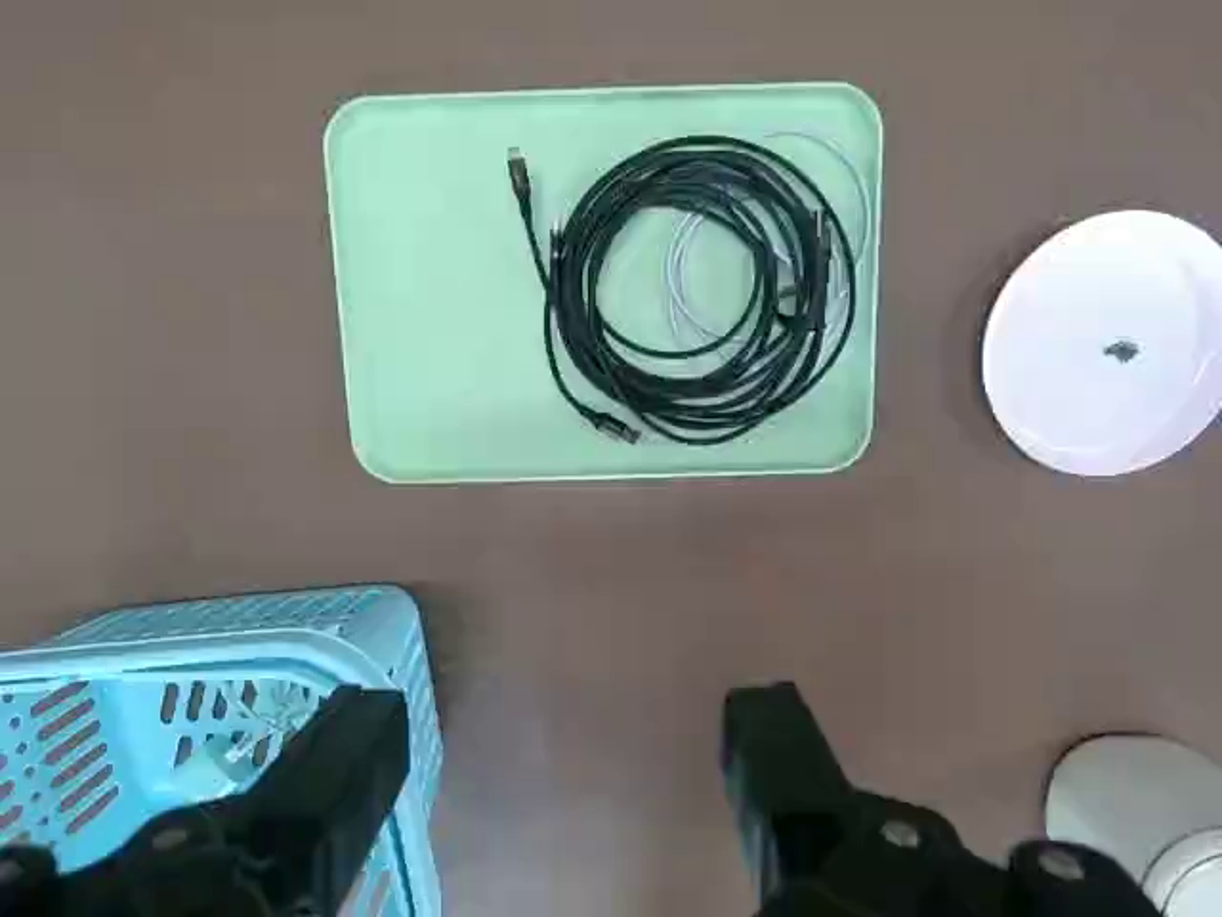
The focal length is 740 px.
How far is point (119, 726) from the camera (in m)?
0.594
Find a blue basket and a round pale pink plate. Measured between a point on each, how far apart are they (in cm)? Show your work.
Blue basket: at (155, 707), depth ~ 59.4 cm
Round pale pink plate: at (1104, 325), depth ~ 52.0 cm
Gap in the image plane ~ 77.9 cm
Depth gap = 59.4 - 52.0 = 7.4 cm
Distance = sqrt(gap in the image plane**2 + depth gap**2) = sqrt(77.9**2 + 7.4**2) = 78.3 cm
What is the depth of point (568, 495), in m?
0.555
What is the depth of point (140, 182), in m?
0.513
